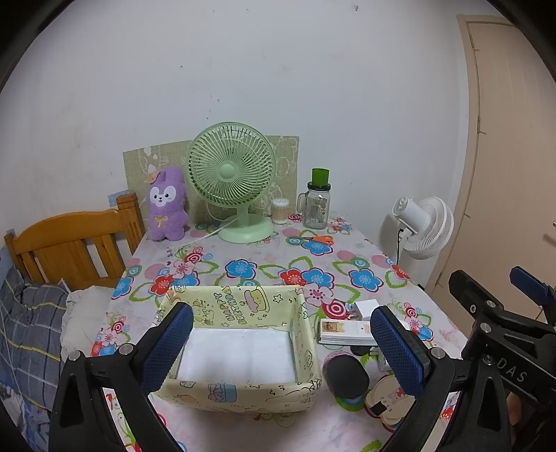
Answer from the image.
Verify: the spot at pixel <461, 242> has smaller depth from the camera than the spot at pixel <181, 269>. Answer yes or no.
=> no
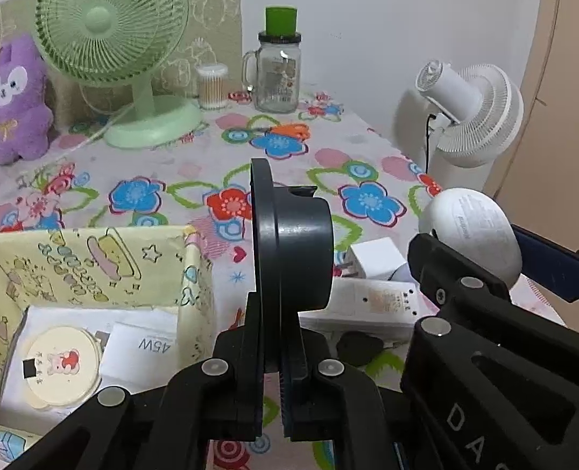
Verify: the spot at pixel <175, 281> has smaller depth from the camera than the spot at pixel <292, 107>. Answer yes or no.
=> yes
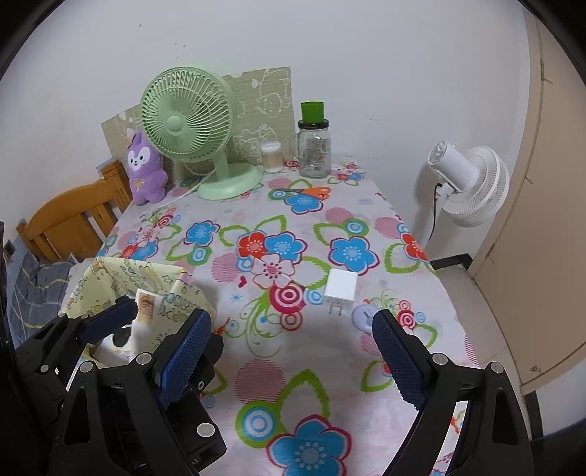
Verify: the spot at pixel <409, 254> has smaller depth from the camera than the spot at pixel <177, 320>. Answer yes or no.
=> no
